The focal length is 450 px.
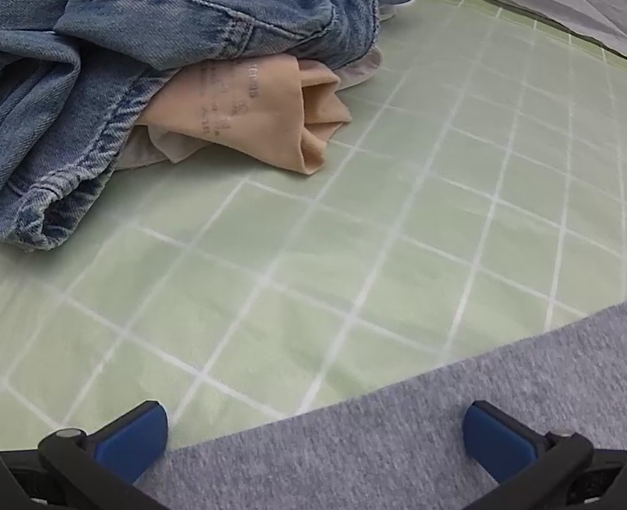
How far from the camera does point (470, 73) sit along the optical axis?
291mm

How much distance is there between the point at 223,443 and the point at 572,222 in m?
0.195

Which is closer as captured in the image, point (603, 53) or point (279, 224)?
point (279, 224)

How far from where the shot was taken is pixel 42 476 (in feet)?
0.246

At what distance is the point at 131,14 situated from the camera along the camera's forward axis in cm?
18.2

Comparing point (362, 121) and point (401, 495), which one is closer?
point (401, 495)

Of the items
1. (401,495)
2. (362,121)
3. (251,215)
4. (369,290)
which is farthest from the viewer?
(362,121)

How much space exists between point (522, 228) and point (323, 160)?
0.102 metres

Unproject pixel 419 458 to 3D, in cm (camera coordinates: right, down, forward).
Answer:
(3.5, 6.6, 13.5)

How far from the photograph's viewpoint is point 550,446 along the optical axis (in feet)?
0.294

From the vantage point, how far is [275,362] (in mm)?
160

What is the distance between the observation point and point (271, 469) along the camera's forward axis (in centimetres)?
13.3

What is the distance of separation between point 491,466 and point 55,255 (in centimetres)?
20.0

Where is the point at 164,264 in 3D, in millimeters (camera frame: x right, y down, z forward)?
(-64, 3, 186)

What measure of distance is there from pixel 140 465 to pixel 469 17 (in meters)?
0.424

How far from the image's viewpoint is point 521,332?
0.550ft

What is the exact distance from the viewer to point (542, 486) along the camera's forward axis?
0.221ft

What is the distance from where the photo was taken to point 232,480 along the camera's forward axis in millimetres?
130

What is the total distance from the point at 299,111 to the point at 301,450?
14.8cm

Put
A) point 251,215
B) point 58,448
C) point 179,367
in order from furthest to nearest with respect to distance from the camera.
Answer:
point 251,215 > point 179,367 > point 58,448

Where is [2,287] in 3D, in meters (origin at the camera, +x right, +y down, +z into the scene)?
(-0.150, 0.012, 0.179)

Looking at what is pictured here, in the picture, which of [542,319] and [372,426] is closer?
[372,426]

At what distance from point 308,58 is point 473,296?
145mm
